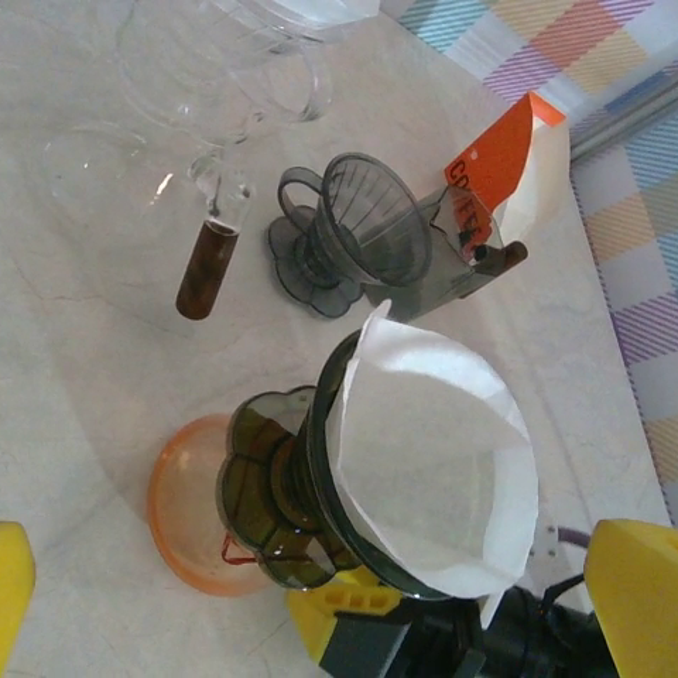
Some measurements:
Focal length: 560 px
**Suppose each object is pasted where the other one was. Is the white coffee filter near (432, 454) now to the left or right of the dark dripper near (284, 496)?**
left

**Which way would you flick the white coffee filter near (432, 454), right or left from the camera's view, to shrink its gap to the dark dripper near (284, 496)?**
left

